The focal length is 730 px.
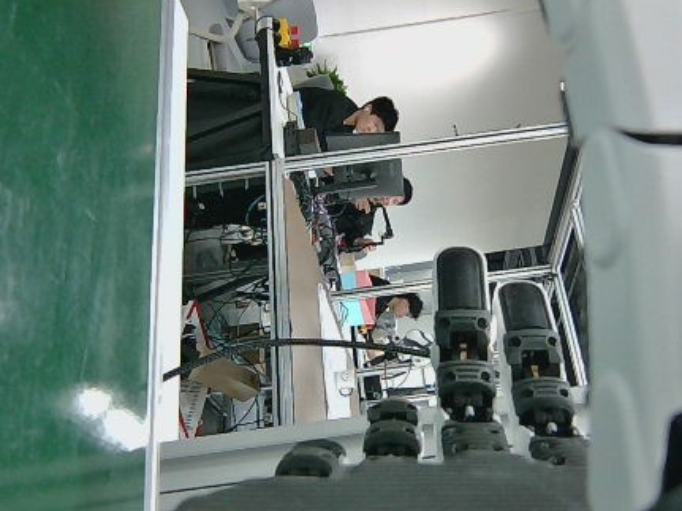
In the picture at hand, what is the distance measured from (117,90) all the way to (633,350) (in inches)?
11.59

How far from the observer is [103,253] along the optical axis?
11.19 inches

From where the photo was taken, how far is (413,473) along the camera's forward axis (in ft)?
0.322

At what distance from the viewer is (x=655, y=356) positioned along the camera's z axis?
2.77 inches

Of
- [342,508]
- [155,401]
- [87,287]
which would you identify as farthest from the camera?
[155,401]

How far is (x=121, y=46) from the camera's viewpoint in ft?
1.107

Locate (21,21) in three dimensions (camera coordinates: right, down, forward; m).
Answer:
(-0.101, -0.074, 0.241)

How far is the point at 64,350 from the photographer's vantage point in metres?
0.240

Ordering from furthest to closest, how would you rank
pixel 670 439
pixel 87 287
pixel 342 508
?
pixel 87 287, pixel 342 508, pixel 670 439

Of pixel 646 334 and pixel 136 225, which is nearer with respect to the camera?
pixel 646 334

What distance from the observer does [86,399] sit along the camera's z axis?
0.251 metres

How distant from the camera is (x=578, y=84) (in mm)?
87

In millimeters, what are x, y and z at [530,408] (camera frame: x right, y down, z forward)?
(54, 44, 205)

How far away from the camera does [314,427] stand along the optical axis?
1.404 feet

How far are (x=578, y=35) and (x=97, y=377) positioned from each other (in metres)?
0.221

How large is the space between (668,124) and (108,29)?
29.4 centimetres

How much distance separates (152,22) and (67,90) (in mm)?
147

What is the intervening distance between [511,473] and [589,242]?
0.035 m

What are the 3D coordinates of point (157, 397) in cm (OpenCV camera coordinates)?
(-7.9, 6.2, 32.3)

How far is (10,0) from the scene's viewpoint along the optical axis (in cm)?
23.5

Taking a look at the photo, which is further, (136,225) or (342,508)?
(136,225)

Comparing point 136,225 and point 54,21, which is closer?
point 54,21
